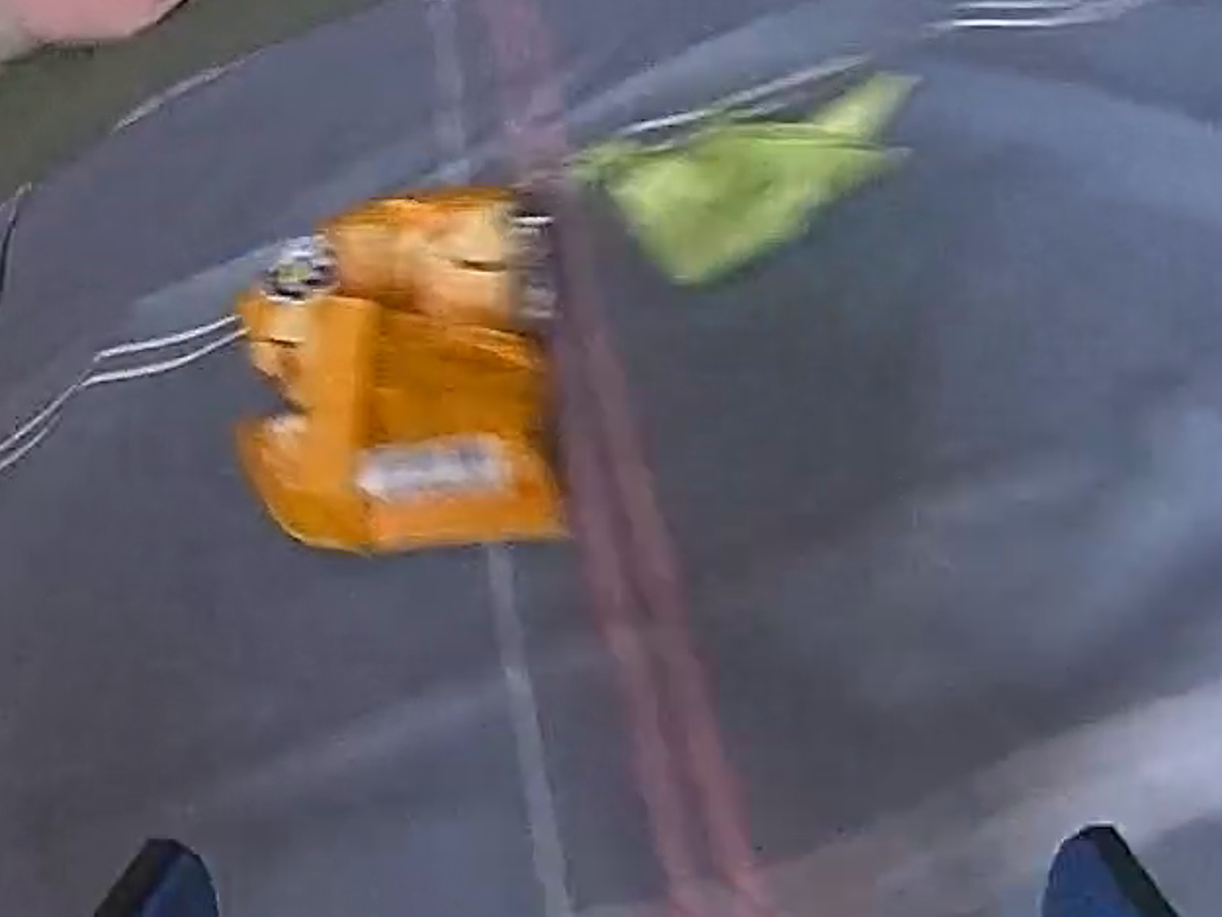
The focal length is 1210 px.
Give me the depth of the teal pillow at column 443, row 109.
I don't see the teal pillow anywhere in the frame.
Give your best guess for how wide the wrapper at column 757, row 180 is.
4.8 cm.
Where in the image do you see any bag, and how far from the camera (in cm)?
column 405, row 405, 33.7 cm
